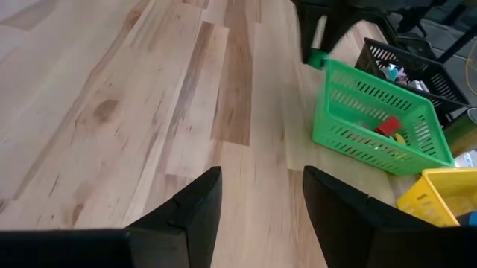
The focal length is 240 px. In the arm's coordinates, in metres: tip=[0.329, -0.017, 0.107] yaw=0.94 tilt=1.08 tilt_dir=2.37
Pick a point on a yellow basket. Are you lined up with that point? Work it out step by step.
Yellow basket: pixel (436, 197)
Going straight down, the gripper lands at: (221, 248)
Gap right in the image: about 0.198 m
Gap up in the image: about 0.046 m
Image right, in the arm's axes = (cos(yaw), sin(yaw)) = (cos(0.94), sin(0.94)) = (0.590, 0.808)
Image up, in the arm's axes = (-sin(yaw), cos(yaw)) = (-0.808, 0.590)
Move = gap right * image right + gap up * image up = 0.198 * (0.590, 0.808) + 0.046 * (-0.808, 0.590) = (0.080, 0.187) m
Goal = tip + move = (0.329, -0.017) + (0.080, 0.187) = (0.409, 0.170) m
Distance to move = sqrt(0.080^2 + 0.187^2) = 0.203 m
Lined up (within 0.02 m)? 0.203 >= 0.02, so no
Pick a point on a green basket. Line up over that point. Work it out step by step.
Green basket: pixel (360, 99)
Going straight down, the gripper lands at: (221, 248)
Gap right in the image: about 0.182 m
Gap up in the image: about 0.202 m
Image right, in the arm's axes = (cos(yaw), sin(yaw)) = (cos(0.94), sin(0.94)) = (0.590, 0.808)
Image up, in the arm's axes = (-sin(yaw), cos(yaw)) = (-0.808, 0.590)
Move = gap right * image right + gap up * image up = 0.182 * (0.590, 0.808) + 0.202 * (-0.808, 0.590) = (-0.056, 0.266) m
Goal = tip + move = (0.329, -0.017) + (-0.056, 0.266) = (0.273, 0.249) m
Distance to move = sqrt((-0.056)^2 + 0.266^2) = 0.272 m
Lined up to begin with (within 0.02 m)? 0.272 >= 0.02, so no
